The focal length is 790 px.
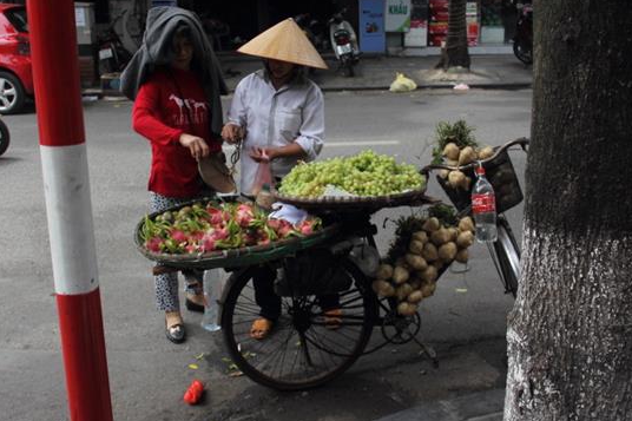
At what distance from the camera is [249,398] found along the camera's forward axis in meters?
3.86

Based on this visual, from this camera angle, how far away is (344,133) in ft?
32.0

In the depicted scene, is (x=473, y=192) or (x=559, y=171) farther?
(x=473, y=192)

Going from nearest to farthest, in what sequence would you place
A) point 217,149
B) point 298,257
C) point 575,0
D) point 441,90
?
point 575,0
point 298,257
point 217,149
point 441,90

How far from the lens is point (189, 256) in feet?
10.7

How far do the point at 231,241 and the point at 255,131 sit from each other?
950 millimetres

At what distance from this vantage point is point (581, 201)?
245 cm

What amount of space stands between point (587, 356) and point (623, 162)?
65 centimetres

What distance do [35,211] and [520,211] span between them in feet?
13.4

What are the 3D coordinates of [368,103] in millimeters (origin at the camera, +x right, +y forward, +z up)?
(827, 12349, 1694)

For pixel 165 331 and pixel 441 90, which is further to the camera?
pixel 441 90

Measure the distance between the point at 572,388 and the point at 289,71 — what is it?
2200mm

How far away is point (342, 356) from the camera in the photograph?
13.0 ft

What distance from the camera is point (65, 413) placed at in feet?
12.3

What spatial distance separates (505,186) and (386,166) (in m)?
0.62

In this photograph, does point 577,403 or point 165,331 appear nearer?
point 577,403

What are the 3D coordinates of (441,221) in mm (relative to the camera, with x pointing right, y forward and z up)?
(624, 3905, -52)

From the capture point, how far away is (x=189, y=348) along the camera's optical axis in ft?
14.3

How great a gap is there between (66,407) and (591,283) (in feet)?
8.22

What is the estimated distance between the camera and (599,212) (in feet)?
8.02

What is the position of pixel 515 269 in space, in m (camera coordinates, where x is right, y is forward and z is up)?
(1.02, 4.02, -0.30)

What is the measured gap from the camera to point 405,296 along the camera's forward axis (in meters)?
3.82

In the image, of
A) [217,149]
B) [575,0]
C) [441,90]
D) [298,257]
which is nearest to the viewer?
[575,0]
